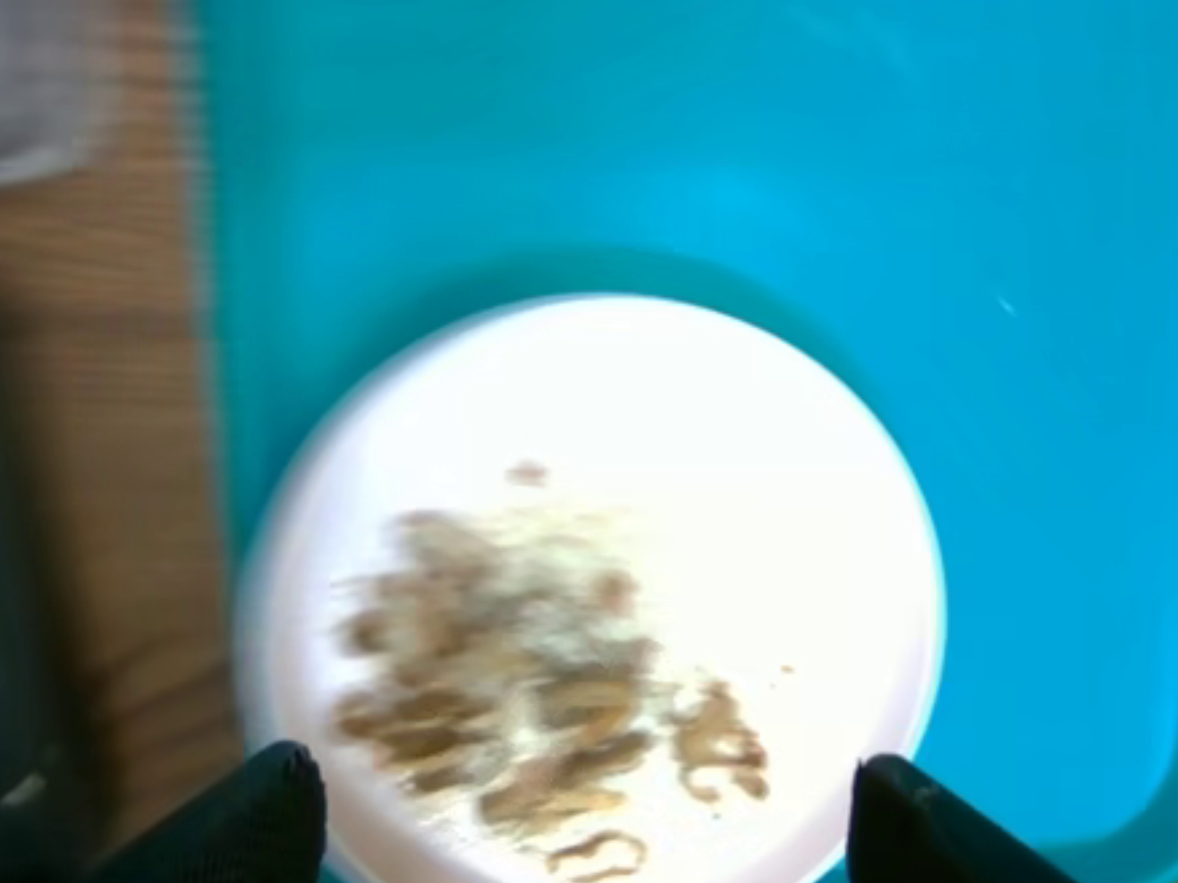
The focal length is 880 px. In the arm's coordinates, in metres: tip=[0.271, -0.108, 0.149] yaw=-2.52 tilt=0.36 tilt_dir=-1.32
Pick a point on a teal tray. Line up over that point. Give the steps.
Teal tray: at (972, 183)
Going straight down, the gripper lands at: (513, 540)
Gap right in the image: about 0.134 m
Gap up in the image: about 0.102 m
Image right, in the arm's axes = (cos(yaw), sin(yaw)) = (cos(-2.52), sin(-2.52)) = (-0.813, -0.582)
Image up, in the arm's axes = (-sin(yaw), cos(yaw)) = (0.582, -0.813)
Move = gap right * image right + gap up * image up = 0.134 * (-0.813, -0.582) + 0.102 * (0.582, -0.813) = (-0.050, -0.161) m
New position = tip + move = (0.271, -0.108) + (-0.050, -0.161) = (0.221, -0.269) m
Distance to move = sqrt((-0.050)^2 + (-0.161)^2) = 0.169 m
Already lined up (within 0.02 m)? 0.169 >= 0.02, so no
